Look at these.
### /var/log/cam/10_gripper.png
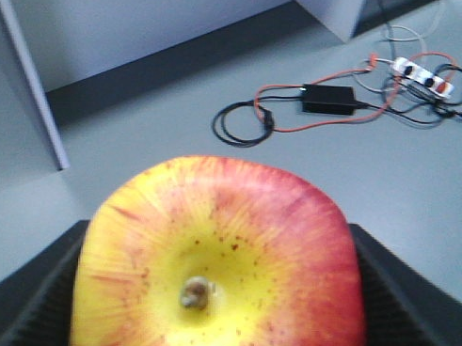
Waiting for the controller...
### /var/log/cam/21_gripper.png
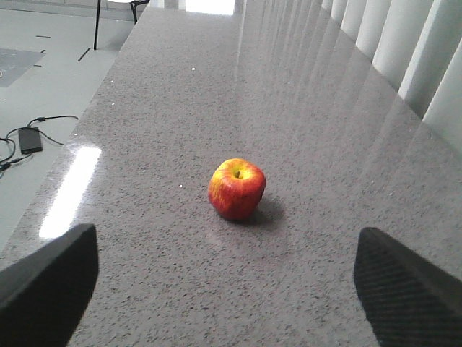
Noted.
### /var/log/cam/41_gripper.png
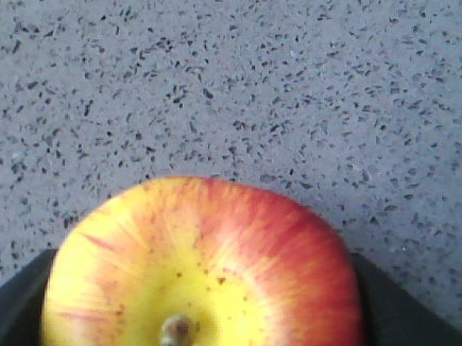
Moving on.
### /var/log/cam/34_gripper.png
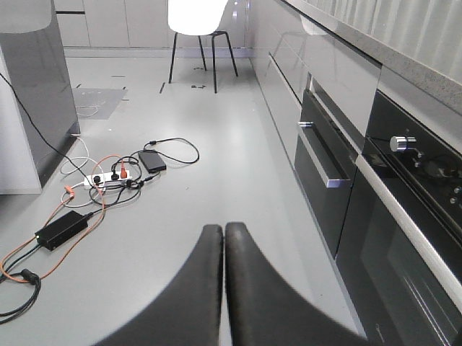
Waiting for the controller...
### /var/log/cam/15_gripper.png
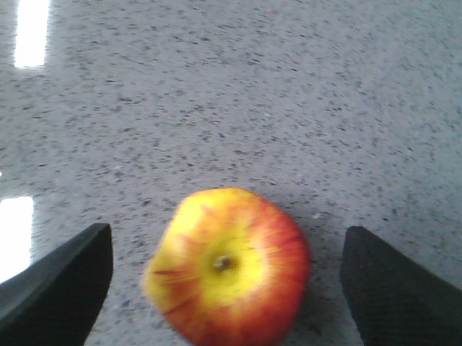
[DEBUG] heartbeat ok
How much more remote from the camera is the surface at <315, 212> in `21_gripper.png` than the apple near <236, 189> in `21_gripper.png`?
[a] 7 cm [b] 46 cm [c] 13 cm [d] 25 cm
[a]
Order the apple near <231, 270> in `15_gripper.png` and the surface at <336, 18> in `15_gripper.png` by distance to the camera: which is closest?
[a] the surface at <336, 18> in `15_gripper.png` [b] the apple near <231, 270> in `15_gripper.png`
[b]
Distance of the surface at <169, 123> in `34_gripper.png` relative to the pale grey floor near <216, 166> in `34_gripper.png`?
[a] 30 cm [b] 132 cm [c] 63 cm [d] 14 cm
[c]
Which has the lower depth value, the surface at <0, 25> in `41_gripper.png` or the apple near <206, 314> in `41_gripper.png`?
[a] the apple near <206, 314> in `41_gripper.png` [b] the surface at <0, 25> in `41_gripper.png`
[a]
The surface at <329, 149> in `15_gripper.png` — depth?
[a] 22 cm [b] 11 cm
[a]
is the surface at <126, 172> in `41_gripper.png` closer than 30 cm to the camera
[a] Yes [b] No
[a]
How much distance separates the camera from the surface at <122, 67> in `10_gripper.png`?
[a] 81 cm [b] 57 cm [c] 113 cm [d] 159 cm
[d]
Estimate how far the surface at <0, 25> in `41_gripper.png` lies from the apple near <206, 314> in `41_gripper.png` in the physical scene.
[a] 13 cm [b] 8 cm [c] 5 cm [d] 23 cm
[a]
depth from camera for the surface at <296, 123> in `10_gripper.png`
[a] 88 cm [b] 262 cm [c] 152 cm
[c]
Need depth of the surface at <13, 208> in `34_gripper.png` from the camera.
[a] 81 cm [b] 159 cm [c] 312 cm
[b]
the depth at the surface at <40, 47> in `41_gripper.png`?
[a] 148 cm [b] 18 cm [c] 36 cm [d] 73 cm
[b]
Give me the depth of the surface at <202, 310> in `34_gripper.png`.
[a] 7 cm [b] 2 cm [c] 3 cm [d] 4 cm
[a]
